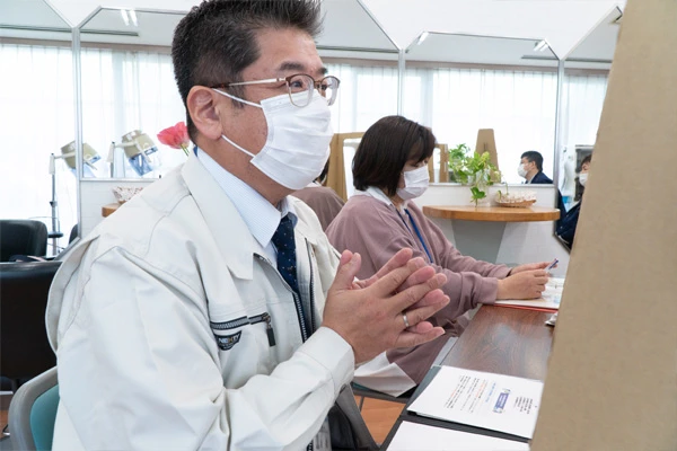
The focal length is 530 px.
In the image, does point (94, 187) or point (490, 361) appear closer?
point (490, 361)

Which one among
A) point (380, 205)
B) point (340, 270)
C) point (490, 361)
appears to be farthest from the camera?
point (380, 205)

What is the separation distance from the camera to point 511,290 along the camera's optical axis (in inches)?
66.0

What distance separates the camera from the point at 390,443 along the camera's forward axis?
0.79m

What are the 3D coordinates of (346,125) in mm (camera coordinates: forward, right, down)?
(5031, 81, -956)

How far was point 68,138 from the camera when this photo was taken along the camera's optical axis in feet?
15.5

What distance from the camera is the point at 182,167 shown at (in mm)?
970

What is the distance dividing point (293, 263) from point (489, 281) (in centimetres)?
91

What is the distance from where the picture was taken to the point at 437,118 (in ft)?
16.8

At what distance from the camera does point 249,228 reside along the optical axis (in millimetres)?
956

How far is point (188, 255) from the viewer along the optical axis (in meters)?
0.77

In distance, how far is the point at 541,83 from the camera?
5.21 meters

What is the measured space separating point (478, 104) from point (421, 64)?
701 millimetres

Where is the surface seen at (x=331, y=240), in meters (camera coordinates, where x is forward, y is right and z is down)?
(2.00, -0.03, 0.06)

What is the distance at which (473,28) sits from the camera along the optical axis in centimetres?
512

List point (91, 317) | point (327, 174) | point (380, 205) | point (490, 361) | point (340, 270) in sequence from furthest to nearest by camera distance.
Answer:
point (327, 174), point (380, 205), point (490, 361), point (340, 270), point (91, 317)

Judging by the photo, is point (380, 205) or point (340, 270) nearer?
point (340, 270)

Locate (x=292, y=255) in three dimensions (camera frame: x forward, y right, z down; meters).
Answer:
(1.02, -0.09, 0.06)

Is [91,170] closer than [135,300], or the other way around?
[135,300]

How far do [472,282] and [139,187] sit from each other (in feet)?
12.0

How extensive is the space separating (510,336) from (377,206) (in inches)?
32.7

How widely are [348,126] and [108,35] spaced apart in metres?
2.29

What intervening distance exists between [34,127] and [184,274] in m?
4.81
